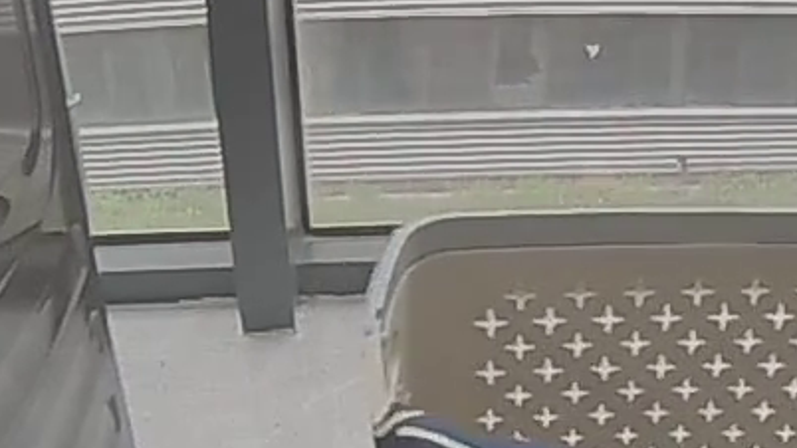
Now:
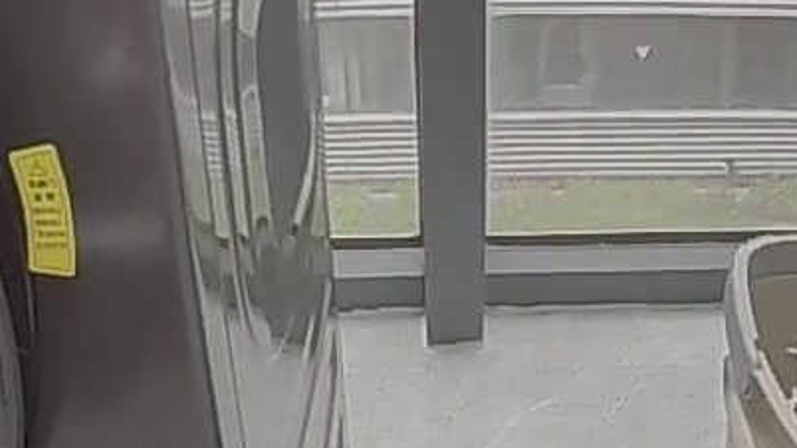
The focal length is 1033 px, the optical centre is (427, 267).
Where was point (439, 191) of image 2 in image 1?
[238, 183]
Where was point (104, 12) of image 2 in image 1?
out of view
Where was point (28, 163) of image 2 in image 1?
out of view
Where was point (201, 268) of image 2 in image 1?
out of view
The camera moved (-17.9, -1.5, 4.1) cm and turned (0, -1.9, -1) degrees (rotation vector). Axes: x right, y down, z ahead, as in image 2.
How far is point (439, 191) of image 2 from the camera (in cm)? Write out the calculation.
Match in image 1: (238, 183)
Lens distortion: small
Without the rotation = (238, 183) rotated by (0, 1.9, 1) degrees = (275, 180)
Parallax in x = 275 − 439 = -164 px
Pixels from centre = 275 − 427 = -152 px
Depth = (focal length × move right − pixels from centre × move ahead) ÷ parallax = (1033 × (-17.9) − (-152) × 4.1) ÷ (-164) = (-18490.7 − (-623.2)) ÷ (-164) = -17867.5 ÷ (-164) = 108.9 cm
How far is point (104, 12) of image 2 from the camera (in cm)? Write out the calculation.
Match in image 1: out of view, so can't triangulate
Depth by eye ≈ 34.3 cm
